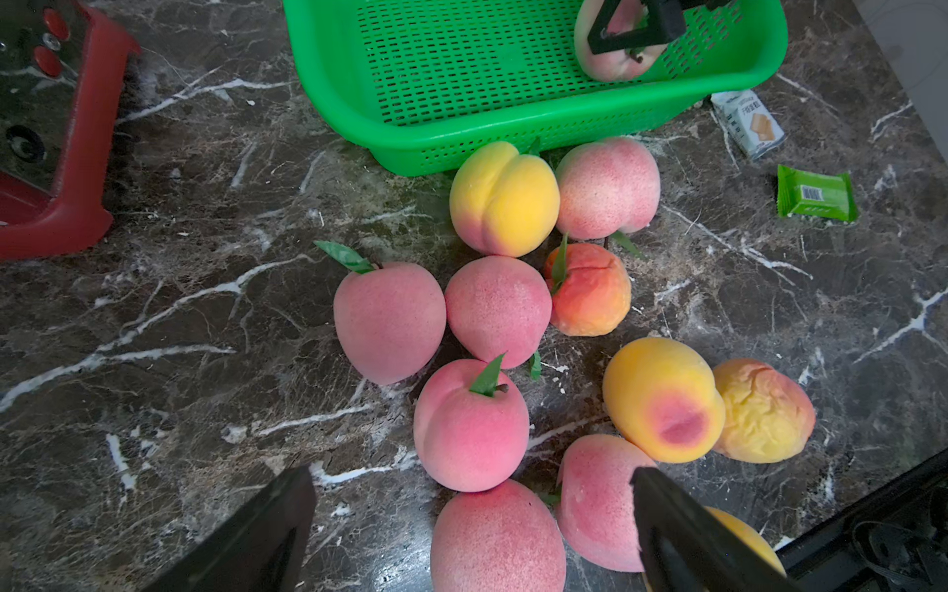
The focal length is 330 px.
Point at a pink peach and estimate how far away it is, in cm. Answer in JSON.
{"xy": [495, 539], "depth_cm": 18.9}
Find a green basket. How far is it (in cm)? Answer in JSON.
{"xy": [429, 79], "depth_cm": 31.7}
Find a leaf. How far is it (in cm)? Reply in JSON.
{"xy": [357, 264], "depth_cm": 21.8}
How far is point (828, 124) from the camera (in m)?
0.389
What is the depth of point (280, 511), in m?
0.080
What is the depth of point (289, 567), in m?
0.084
